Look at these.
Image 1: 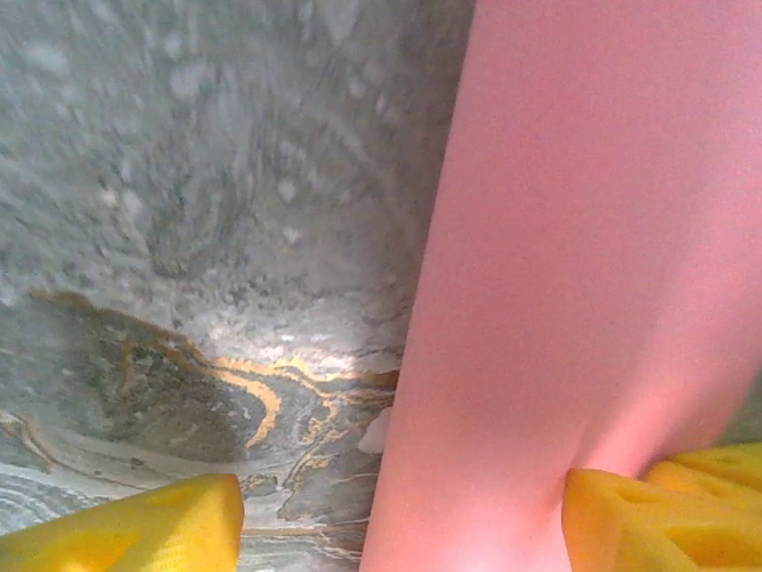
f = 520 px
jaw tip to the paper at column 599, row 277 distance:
52 mm
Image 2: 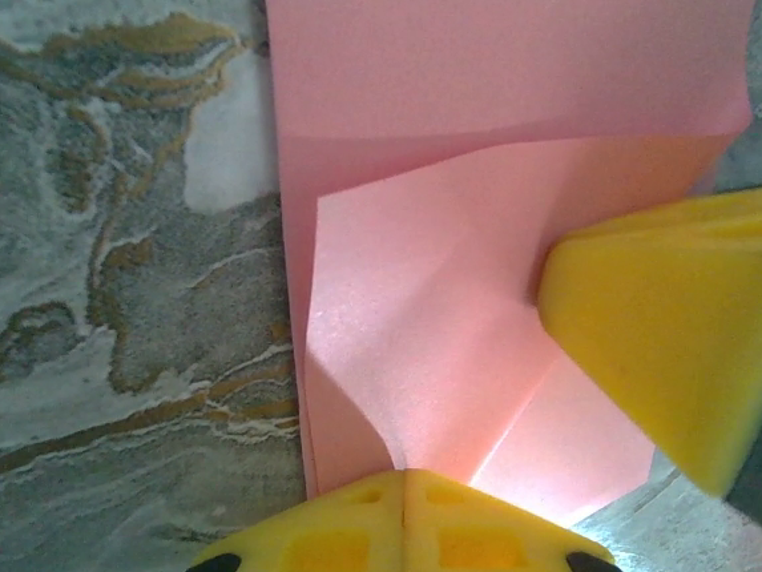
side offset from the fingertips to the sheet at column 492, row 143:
14 mm right
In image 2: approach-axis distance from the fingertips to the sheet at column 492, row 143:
12 mm
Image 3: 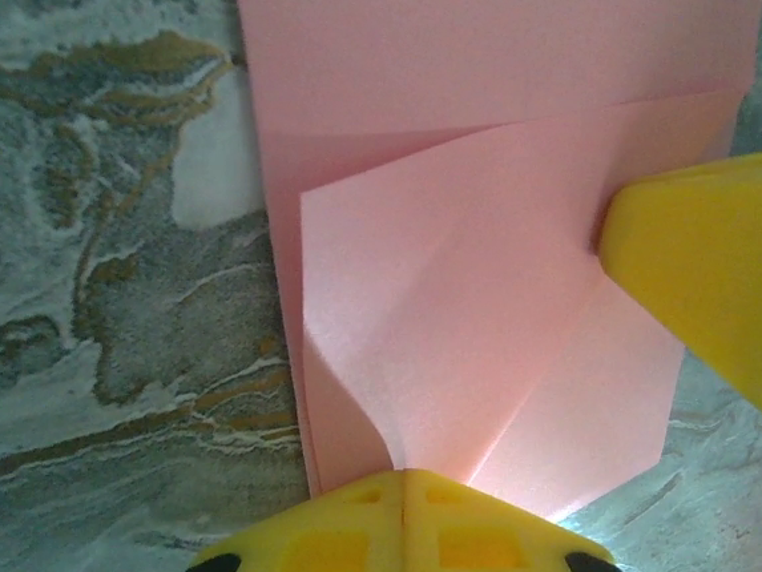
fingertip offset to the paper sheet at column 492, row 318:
16 mm right, then 31 mm up, then 11 mm forward
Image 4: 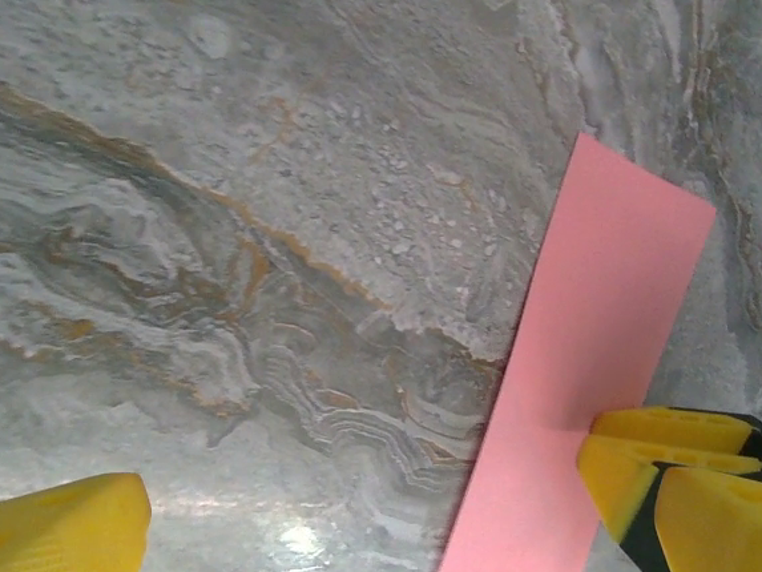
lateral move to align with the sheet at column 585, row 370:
85 mm right
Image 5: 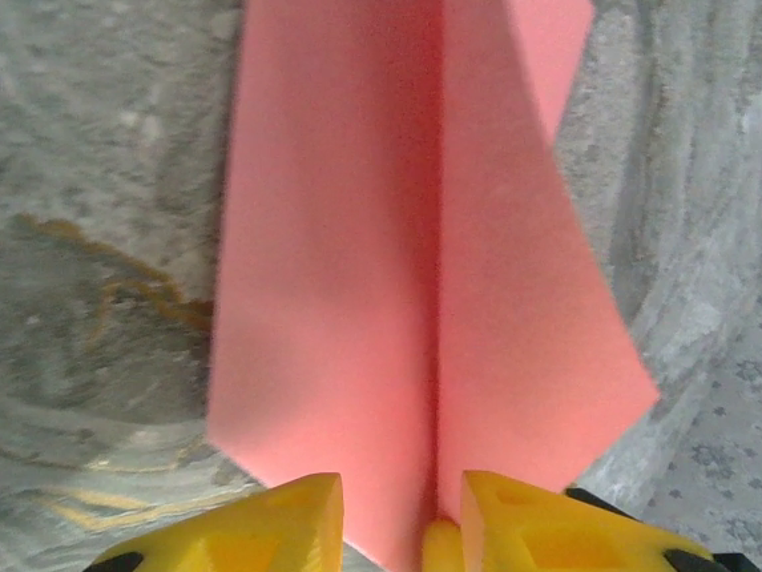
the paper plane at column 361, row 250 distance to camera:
108 mm
